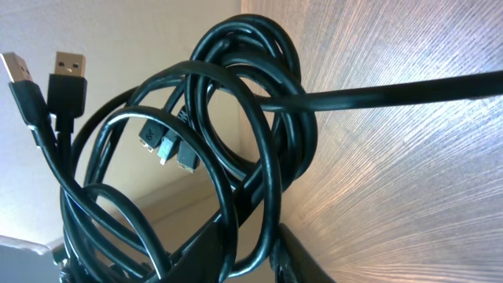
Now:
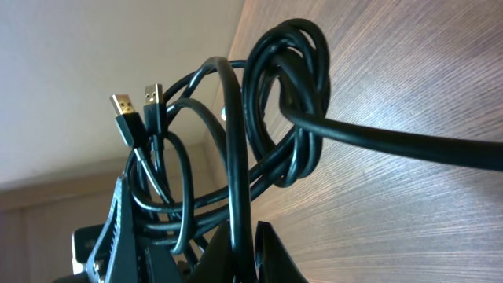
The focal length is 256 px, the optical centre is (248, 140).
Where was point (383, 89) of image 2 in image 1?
[399, 49]
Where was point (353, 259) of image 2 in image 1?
[418, 236]
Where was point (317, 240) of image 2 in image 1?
[375, 223]
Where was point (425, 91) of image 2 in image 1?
[446, 38]
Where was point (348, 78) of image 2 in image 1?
[360, 49]
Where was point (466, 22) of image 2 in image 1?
out of view
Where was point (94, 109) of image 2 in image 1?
[135, 146]
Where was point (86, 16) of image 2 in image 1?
[105, 66]
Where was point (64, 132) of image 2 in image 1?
[115, 173]
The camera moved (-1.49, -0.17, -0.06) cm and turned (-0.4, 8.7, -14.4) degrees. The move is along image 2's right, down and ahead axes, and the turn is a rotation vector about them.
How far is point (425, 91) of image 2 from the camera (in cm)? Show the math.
In image 1: (446, 38)
Lens distortion: small
Corrected for the turn = (446, 38) rotated by (0.4, -8.7, 14.4) degrees = (407, 89)
Disparity in x = 407 - 425 = -18 px
Pixels from centre = 407 - 248 = 159 px
Depth = (focal length * move right - pixels from centre * move ahead) / disparity = (256 * (-1.49) - 159 * (-0.06)) / (-18) = (-381.44 - (-9.54)) / (-18) = -371.9 / (-18) = 20.7 cm
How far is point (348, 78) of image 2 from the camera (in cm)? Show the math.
In image 1: (360, 49)
Lens distortion: small
Corrected for the turn = (360, 49) rotated by (0.4, -8.7, 14.4) degrees = (335, 77)
Disparity in x = 335 - 348 = -13 px
Pixels from centre = 335 - 248 = 87 px
Depth = (focal length * move right - pixels from centre * move ahead) / disparity = (256 * (-1.49) - 87 * (-0.06)) / (-13) = (-381.44 - (-5.22)) / (-13) = -376.22 / (-13) = 28.9 cm
